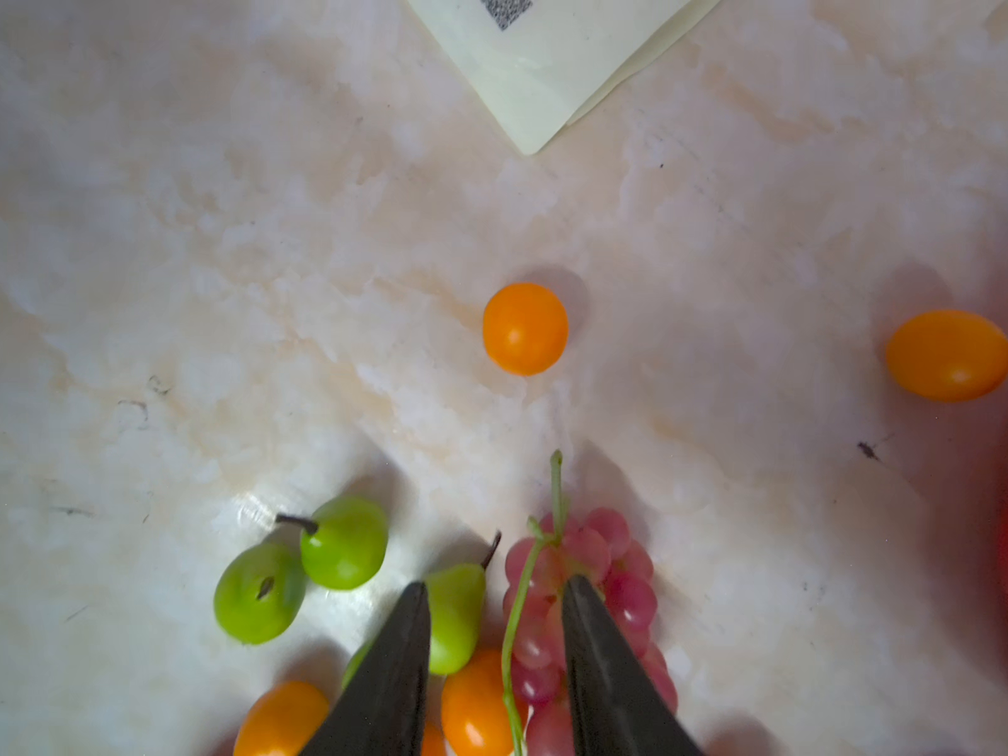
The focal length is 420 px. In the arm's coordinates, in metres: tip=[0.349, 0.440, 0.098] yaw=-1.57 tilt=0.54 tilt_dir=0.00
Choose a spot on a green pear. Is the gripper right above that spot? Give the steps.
Green pear: pixel (346, 531)
Spot straight below the gripper: (492, 506)
Gap right in the picture ≈ -0.051 m
Gap up in the picture ≈ -0.001 m
Picture right, in the arm's axes = (cos(yaw), sin(yaw)) = (cos(-1.57), sin(-1.57)) = (0.001, -1.000)
Picture up, in the arm's axes = (-sin(yaw), cos(yaw)) = (1.000, 0.001)
Move = gap right · picture right + gap up · picture up = -0.051 · (0.001, -1.000) + (-0.001) · (1.000, 0.001) = (-0.001, 0.051) m
New position = tip + move = (0.349, 0.440) + (-0.001, 0.051) = (0.348, 0.491) m
Distance to move = √((-0.001)² + 0.051²) = 0.051 m
Lined up (within 0.02 m)? 0.051 ≥ 0.02, so no
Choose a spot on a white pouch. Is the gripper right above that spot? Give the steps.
White pouch: pixel (543, 56)
Spot straight below the gripper: (492, 506)
Gap right in the picture ≈ 0.021 m
Gap up in the picture ≈ 0.166 m
Picture right, in the arm's axes = (cos(yaw), sin(yaw)) = (cos(-1.57), sin(-1.57)) = (0.001, -1.000)
Picture up, in the arm's axes = (-sin(yaw), cos(yaw)) = (1.000, 0.001)
Move = gap right · picture right + gap up · picture up = 0.021 · (0.001, -1.000) + 0.166 · (1.000, 0.001) = (0.166, -0.021) m
New position = tip + move = (0.349, 0.440) + (0.166, -0.021) = (0.515, 0.419) m
Distance to move = √(0.166² + (-0.021)²) = 0.167 m
Lined up (within 0.02 m)? 0.167 ≥ 0.02, so no
